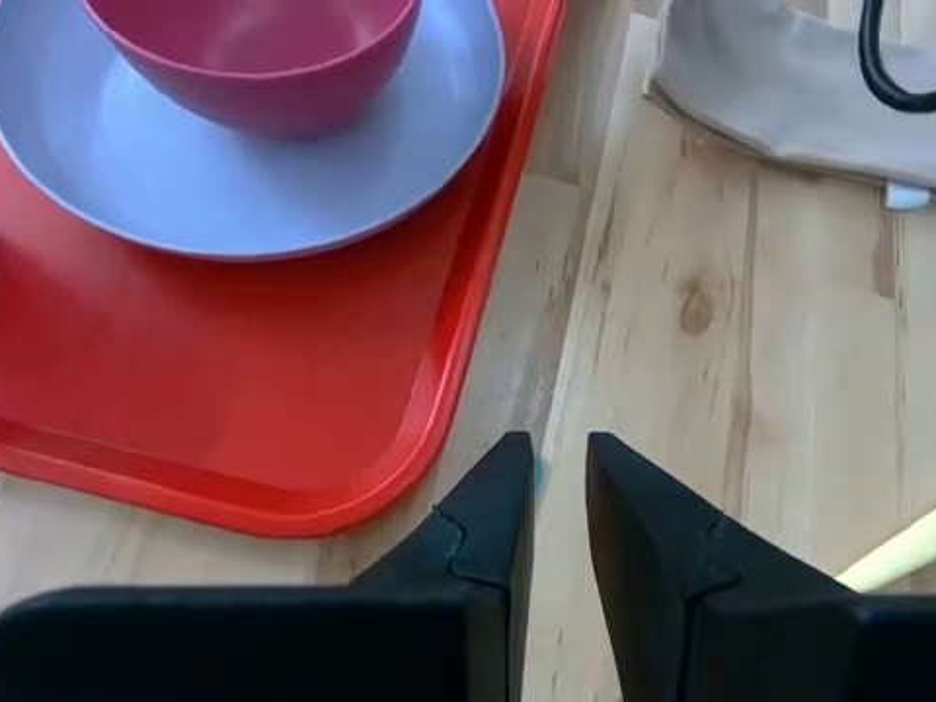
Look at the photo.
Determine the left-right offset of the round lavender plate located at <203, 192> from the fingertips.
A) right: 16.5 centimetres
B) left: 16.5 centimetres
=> B
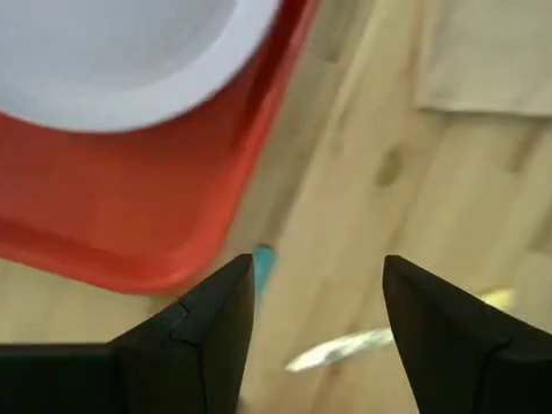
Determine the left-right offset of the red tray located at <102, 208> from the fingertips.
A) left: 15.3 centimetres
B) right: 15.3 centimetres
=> A
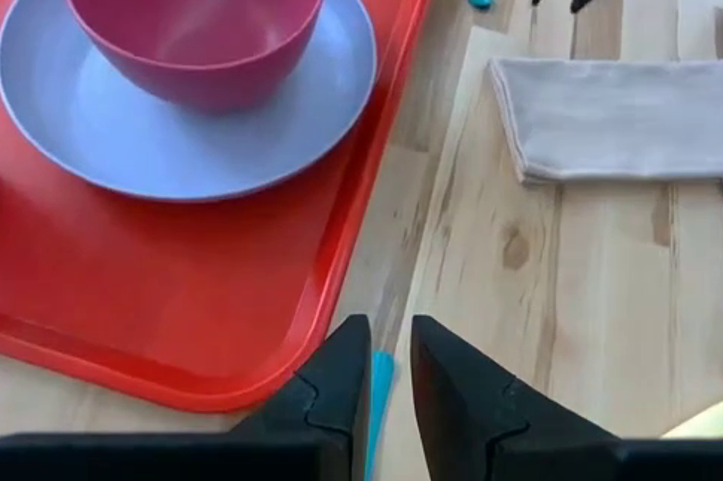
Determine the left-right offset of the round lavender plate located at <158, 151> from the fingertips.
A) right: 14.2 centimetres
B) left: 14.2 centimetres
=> B
